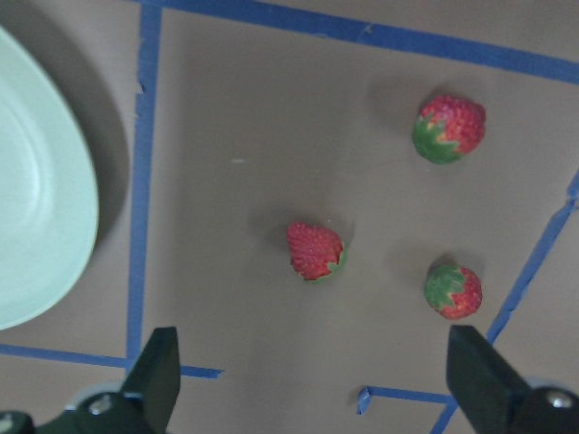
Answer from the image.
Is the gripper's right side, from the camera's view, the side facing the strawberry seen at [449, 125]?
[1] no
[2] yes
2
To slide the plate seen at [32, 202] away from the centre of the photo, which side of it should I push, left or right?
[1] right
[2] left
1
